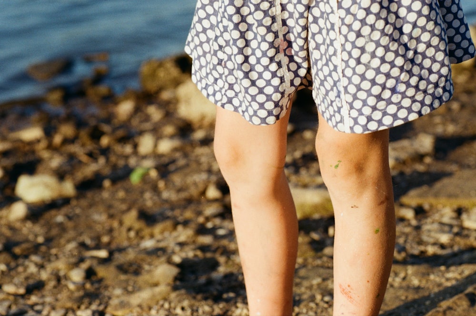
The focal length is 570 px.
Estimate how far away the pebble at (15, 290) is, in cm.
244.3
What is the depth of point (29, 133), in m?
4.70
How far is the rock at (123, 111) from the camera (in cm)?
520.7
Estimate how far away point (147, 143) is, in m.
4.11
